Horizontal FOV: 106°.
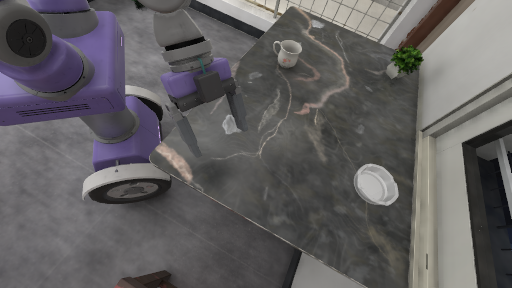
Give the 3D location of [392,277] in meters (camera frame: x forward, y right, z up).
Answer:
(0.390, 0.273, -0.267)

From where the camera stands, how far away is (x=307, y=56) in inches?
27.97

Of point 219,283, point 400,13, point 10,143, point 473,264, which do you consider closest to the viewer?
point 473,264

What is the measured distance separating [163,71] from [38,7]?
108.7 centimetres

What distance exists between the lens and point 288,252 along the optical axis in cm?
107.1

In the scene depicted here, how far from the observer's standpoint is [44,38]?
1.259 ft

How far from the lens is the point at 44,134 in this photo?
46.51 inches

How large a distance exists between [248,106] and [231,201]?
0.27 m

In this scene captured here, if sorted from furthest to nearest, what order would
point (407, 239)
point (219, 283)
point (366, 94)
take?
point (219, 283), point (366, 94), point (407, 239)

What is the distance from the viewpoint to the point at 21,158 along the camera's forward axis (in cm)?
109.5

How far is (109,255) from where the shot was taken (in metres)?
0.94

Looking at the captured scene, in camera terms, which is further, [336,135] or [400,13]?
[400,13]

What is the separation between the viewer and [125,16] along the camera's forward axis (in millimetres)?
1850

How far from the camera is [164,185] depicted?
0.98 m

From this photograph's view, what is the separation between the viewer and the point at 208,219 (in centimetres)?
109.1

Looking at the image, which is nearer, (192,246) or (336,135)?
(336,135)

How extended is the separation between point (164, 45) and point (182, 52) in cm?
2.3

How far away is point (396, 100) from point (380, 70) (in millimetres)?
149

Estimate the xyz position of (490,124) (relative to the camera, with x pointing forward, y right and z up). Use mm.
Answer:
(425, 511, 42)

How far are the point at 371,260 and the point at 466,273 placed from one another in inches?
5.55

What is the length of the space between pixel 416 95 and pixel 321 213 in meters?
0.60

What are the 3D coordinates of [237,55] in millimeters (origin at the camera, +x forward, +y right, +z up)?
(1824, -173, 827)

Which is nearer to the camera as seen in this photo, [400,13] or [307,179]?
[307,179]
